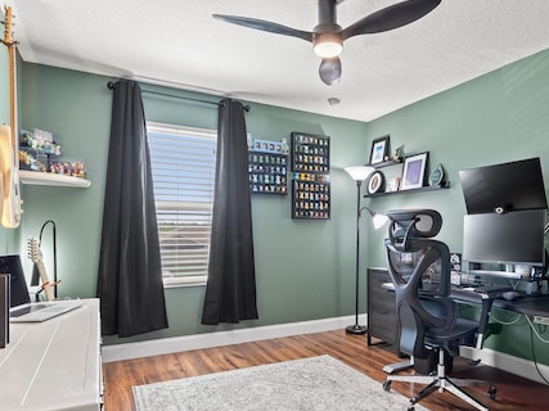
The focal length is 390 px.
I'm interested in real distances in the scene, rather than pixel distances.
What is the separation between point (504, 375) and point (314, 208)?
2511 mm

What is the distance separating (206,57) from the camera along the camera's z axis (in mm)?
3309

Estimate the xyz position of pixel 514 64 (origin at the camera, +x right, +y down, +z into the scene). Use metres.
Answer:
(1.96, -1.15, 3.07)

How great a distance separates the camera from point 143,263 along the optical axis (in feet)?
12.1

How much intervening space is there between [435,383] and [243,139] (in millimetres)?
2873

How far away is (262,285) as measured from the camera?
4.26 meters

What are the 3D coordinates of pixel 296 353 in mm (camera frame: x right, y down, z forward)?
(217, 1406, 3658)

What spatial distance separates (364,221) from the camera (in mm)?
4820

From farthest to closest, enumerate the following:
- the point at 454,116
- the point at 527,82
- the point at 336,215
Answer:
the point at 336,215 > the point at 454,116 > the point at 527,82

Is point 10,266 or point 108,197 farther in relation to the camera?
point 108,197

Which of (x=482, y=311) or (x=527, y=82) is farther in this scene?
(x=527, y=82)

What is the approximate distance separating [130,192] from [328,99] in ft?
7.04

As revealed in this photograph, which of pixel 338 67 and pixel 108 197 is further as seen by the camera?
pixel 108 197

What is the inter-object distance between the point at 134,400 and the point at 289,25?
276 centimetres

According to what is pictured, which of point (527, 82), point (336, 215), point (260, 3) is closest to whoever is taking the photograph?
point (260, 3)

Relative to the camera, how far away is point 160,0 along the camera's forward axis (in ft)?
8.33

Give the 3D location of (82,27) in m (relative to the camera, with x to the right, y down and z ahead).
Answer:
(-1.28, -1.21, 2.95)

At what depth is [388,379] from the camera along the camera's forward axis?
264 centimetres

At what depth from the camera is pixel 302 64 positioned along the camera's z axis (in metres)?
3.34

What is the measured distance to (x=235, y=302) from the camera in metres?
3.98

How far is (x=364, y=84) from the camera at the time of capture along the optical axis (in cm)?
371

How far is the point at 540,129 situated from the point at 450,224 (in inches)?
44.1

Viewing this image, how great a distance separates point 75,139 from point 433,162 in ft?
10.9
